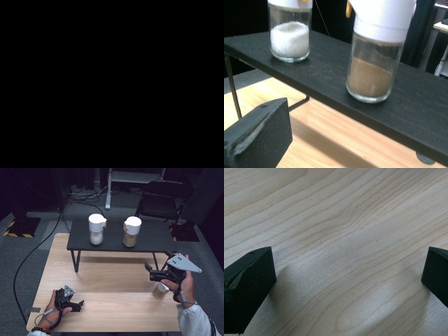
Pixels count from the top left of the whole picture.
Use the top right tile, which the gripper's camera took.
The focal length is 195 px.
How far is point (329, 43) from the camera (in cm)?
36.8
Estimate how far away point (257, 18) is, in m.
1.375
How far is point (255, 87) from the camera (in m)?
0.543
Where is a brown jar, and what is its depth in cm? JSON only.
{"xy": [376, 66], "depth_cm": 19.8}
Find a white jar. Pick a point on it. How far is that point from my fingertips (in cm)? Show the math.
Where the fingertips would meet: at (381, 100), depth ≈ 11.2 cm
White jar: at (289, 31), depth ≈ 26.4 cm
Forward = object depth - fingertip depth = 26.4 - 11.2 = 15.2 cm
Right of the fingertips ≈ -11.2 cm
Down from the fingertips ≈ -8.5 cm
Distance = √(forward² + right² + down²) = √(15.2² + (-11.2)² + (-8.5)²) = 20.7 cm
